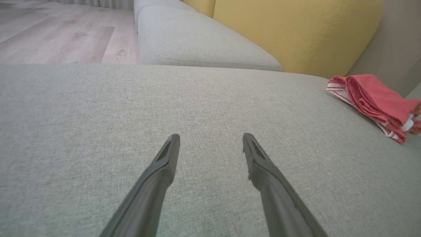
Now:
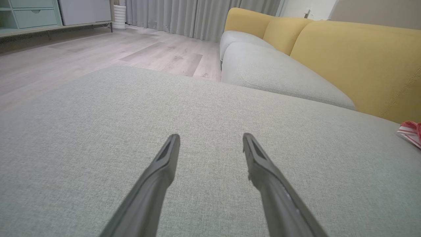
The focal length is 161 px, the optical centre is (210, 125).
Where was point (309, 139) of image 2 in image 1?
[235, 136]
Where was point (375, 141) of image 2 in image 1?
[309, 110]
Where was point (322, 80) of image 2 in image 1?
[247, 42]
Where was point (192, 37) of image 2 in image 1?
[98, 5]
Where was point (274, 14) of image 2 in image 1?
out of view
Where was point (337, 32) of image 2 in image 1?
out of view
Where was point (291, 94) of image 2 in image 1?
[216, 63]
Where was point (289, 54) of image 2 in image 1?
[212, 15]
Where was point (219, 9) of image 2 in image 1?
out of view
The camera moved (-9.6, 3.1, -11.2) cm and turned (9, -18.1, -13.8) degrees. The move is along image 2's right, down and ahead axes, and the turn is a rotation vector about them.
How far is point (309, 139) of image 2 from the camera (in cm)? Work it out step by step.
Same point in image 1: (235, 136)
Lens distortion: small
Without the rotation = (235, 136) rotated by (-9, 18.1, 13.8) degrees = (286, 178)
Parallax in y = 178 - 139 = 39 px
Pixels from centre = 178 - 125 = 53 px
Depth = (focal length * move down - pixels from centre * move ahead) / parallax = (161 * 3.1 - 53 * (-11.2)) / 39 = (499.1 - (-593.6)) / 39 = 1092.7 / 39 = 28.0 cm
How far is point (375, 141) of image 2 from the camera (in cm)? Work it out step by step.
Same point in image 1: (309, 110)
Lens distortion: too large to triangulate
Depth ≈ 32.3 cm
